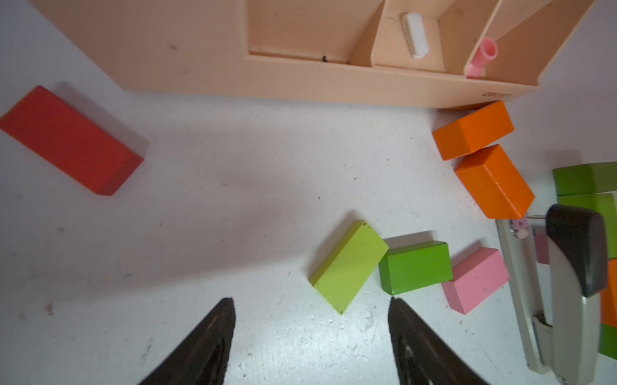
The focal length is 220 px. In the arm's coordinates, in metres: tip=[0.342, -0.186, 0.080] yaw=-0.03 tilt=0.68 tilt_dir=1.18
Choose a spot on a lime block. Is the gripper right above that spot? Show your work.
Lime block: at (348, 265)
Spot straight below the gripper: (284, 277)
Gap right in the picture ≈ 0.044 m
Gap up in the picture ≈ 0.008 m
Picture right, in the arm's axes = (cos(yaw), sin(yaw)) = (cos(-0.03), sin(-0.03)) = (1.000, -0.030)
Picture up, in the arm's axes = (-sin(yaw), cos(yaw)) = (0.030, 1.000)
Move = gap right · picture right + gap up · picture up = 0.044 · (1.000, -0.030) + 0.008 · (0.030, 1.000) = (0.044, 0.007) m
Target = tip + move = (0.342, -0.186) + (0.044, 0.007) = (0.386, -0.179) m
Distance to move = √(0.044² + 0.007²) = 0.045 m
Lined up (within 0.02 m)? 0.045 ≥ 0.02, so no
